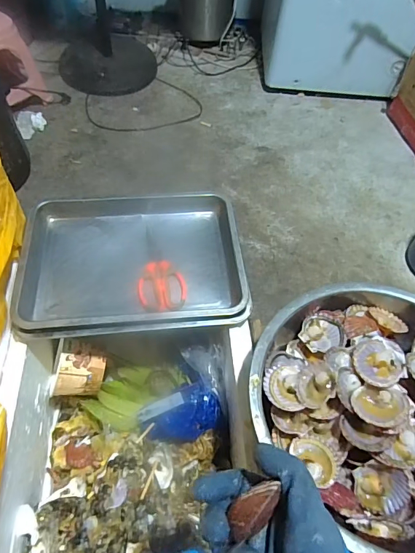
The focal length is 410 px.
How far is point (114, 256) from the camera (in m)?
0.72
